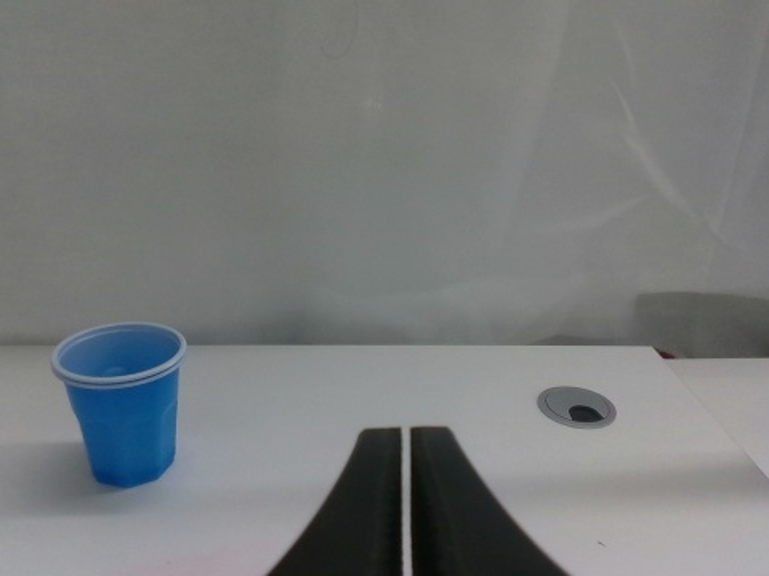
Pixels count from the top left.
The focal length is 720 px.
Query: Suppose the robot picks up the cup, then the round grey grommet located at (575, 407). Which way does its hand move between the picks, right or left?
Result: right
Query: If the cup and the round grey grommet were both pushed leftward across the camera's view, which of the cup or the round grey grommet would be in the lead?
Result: the cup
